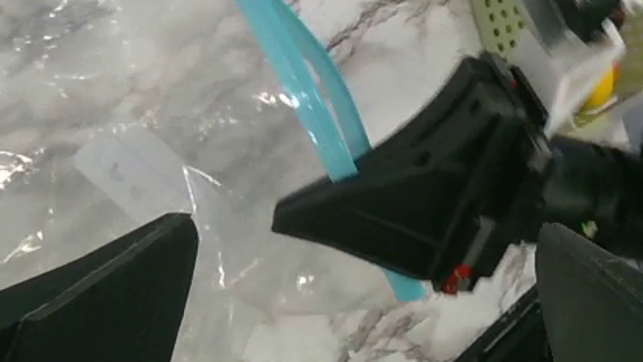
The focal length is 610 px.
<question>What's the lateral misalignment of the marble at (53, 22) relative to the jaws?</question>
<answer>Measured sideways from the fingers, the position of the marble at (53, 22) is 19.6 centimetres to the left.</answer>
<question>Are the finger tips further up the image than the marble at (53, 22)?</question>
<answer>No.</answer>
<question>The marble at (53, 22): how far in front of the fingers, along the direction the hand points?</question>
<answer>To be level with the marble at (53, 22), the gripper must still advance 21.7 centimetres.</answer>
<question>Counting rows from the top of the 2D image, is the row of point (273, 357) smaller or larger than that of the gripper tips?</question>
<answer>The row number is larger for point (273, 357).</answer>
